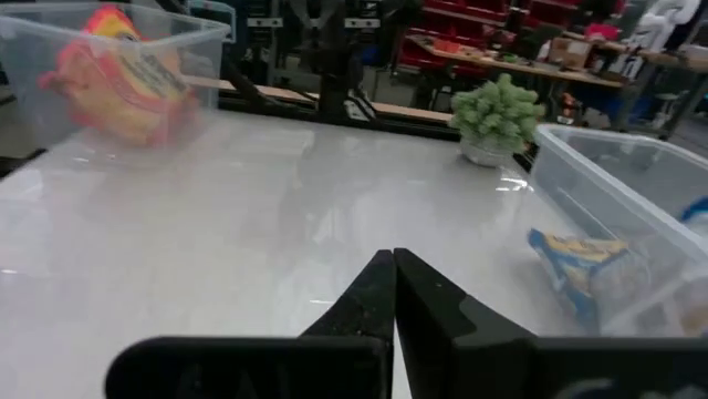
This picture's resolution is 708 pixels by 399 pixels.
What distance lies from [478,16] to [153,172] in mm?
3653

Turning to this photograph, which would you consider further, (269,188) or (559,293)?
(269,188)

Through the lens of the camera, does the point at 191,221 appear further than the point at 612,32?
No

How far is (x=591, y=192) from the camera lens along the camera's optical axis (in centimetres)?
31.8

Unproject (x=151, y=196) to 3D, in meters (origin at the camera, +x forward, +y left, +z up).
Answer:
(0.396, 0.227, 0.006)

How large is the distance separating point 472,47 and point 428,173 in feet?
9.991

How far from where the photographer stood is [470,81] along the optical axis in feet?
9.832

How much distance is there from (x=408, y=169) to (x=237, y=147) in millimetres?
266

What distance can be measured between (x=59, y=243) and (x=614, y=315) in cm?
49.2

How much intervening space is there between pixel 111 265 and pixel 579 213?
0.428m

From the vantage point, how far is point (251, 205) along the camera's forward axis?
417 millimetres

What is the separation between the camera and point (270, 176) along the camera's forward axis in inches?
18.89

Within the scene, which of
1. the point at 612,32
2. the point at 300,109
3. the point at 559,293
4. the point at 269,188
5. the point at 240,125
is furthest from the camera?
the point at 612,32

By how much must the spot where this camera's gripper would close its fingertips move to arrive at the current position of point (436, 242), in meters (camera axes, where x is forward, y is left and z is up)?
(0.316, -0.086, -0.029)

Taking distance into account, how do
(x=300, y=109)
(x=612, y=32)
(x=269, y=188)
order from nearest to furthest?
(x=269, y=188), (x=300, y=109), (x=612, y=32)

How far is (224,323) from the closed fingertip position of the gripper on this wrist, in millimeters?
223

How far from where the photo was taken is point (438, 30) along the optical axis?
3384 millimetres

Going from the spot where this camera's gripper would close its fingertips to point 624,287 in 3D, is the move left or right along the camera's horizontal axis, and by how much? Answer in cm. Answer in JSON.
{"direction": "right", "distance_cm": 21.3}

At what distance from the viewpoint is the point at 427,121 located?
0.745 metres

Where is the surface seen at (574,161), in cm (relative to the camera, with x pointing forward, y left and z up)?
(32.7, -20.2, 3.7)

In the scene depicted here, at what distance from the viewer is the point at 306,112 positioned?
668mm

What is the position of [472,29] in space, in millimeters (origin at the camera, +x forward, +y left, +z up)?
(3375, -1117, 1632)

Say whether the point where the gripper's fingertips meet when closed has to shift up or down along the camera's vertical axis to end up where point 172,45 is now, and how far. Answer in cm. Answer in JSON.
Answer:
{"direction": "up", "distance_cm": 18.7}

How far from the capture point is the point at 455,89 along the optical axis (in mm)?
2856

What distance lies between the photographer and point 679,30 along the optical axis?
2.675 metres

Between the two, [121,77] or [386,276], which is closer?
[386,276]

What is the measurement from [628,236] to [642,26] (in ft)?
11.364
